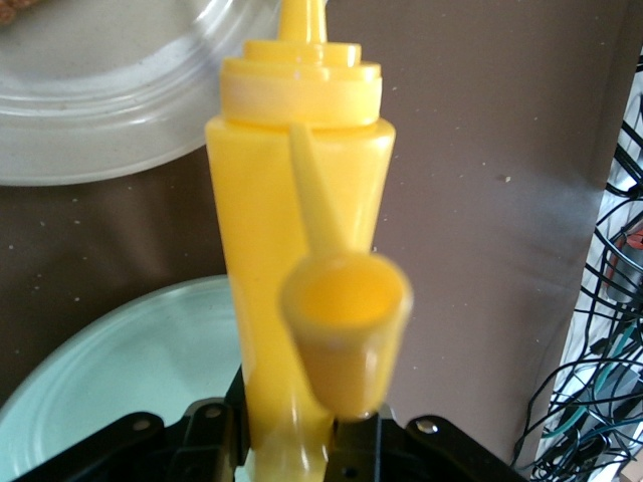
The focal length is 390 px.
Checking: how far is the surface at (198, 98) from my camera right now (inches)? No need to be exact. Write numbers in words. six inches
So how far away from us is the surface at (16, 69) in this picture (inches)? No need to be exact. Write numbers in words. five inches
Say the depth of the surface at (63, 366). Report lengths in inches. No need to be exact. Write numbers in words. six inches
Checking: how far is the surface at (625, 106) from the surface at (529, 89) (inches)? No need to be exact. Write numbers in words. six inches
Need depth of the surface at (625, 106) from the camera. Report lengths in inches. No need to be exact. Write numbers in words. fourteen inches
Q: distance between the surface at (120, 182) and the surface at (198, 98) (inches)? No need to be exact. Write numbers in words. two inches
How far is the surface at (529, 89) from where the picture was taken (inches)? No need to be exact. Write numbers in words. eleven inches
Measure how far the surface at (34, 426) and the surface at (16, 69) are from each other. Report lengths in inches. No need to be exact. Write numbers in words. six inches
